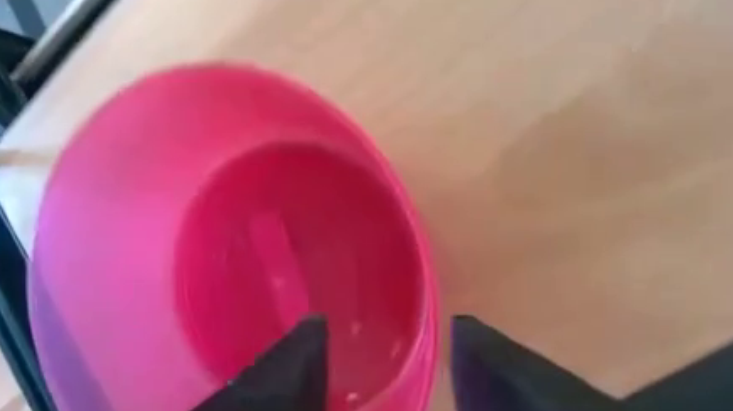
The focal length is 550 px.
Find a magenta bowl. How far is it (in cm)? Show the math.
Location: (233, 255)
Endpoints: (40, 209), (439, 355)
Size in the image = sqrt((439 - 40)^2 + (355 - 209)^2) = 425 px
Actual size: about 13.9 cm
Depth = focal length * actual size / size in the image = 550 * 13.9 / 425 = 18.0 cm
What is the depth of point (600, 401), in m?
0.07
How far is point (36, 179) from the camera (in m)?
0.22
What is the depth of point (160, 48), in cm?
18.7
